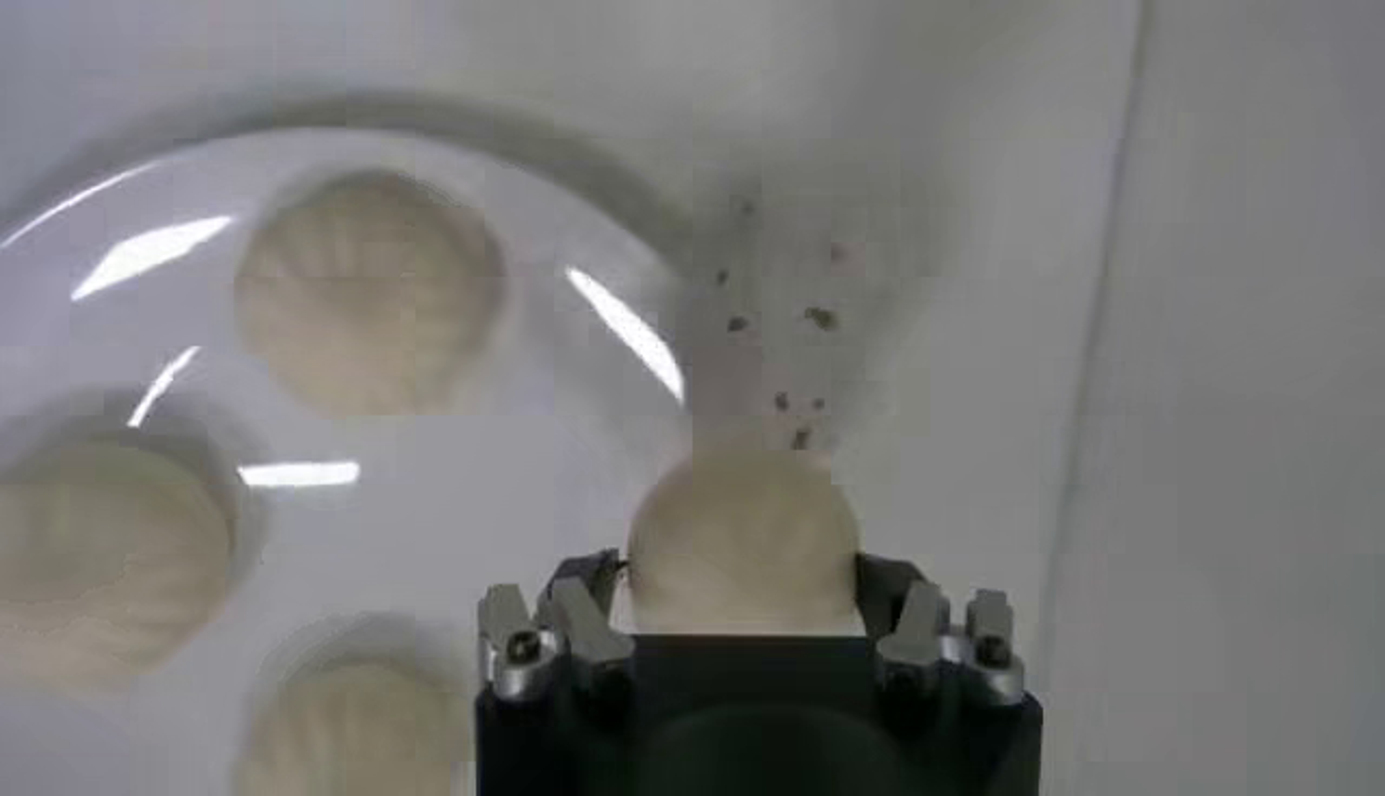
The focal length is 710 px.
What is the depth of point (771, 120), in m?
0.337
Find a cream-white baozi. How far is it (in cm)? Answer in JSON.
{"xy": [743, 546], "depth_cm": 21.3}
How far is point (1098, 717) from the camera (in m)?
0.311
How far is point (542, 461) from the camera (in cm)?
31.8
